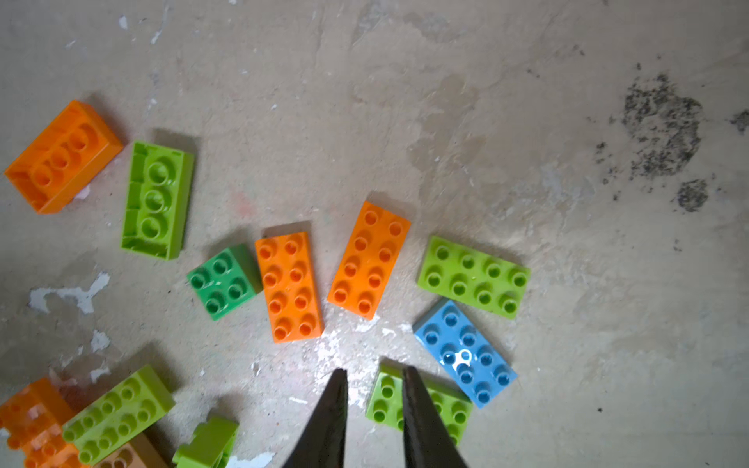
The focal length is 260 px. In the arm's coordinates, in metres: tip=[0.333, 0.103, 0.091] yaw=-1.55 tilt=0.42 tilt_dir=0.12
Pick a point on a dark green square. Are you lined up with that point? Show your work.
Dark green square: pixel (223, 284)
Where the gripper would land: (379, 307)
Gap right in the image: about -0.094 m
Gap up in the image: about 0.018 m
Image right, in the arm's axes = (cos(yaw), sin(yaw)) = (cos(-1.55), sin(-1.55)) = (0.021, -1.000)
Image up, in the arm's axes = (-sin(yaw), cos(yaw)) = (1.000, 0.021)
Move = gap right * image right + gap up * image up = -0.094 * (0.021, -1.000) + 0.018 * (1.000, 0.021) = (0.016, 0.094) m
Goal = tip + move = (0.333, 0.103) + (0.016, 0.094) = (0.349, 0.197) m
Length of the move = sqrt(0.016^2 + 0.094^2) = 0.095 m
Lined up (within 0.02 m)? 0.095 >= 0.02, so no
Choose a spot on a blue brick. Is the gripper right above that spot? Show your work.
Blue brick: pixel (465, 354)
Where the gripper would land: (379, 307)
Gap right in the image: about 0.056 m
Gap up in the image: about -0.024 m
Image right, in the arm's axes = (cos(yaw), sin(yaw)) = (cos(-1.55), sin(-1.55)) = (0.021, -1.000)
Image up, in the arm's axes = (-sin(yaw), cos(yaw)) = (1.000, 0.021)
Move = gap right * image right + gap up * image up = 0.056 * (0.021, -1.000) + (-0.024) * (1.000, 0.021) = (-0.023, -0.057) m
Goal = tip + move = (0.333, 0.103) + (-0.023, -0.057) = (0.310, 0.046) m
Length of the move = sqrt((-0.023)^2 + (-0.057)^2) = 0.061 m
Lined up (within 0.02 m)? 0.061 >= 0.02, so no
